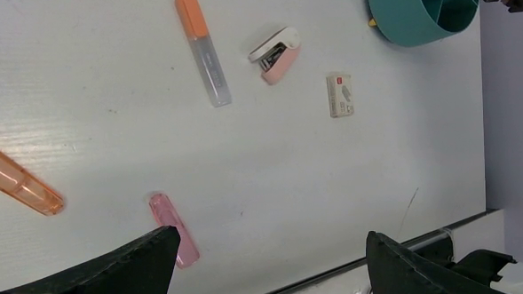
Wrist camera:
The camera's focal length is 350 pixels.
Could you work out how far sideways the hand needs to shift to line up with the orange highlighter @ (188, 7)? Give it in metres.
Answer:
0.096 metres left
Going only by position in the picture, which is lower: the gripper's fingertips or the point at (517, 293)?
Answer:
the point at (517, 293)
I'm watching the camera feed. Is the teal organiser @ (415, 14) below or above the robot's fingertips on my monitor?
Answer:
above
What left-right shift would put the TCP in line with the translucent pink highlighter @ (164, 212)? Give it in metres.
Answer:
0.122 metres left
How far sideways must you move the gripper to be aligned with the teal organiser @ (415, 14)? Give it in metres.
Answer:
0.171 metres right
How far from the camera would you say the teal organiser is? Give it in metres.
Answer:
0.445 metres
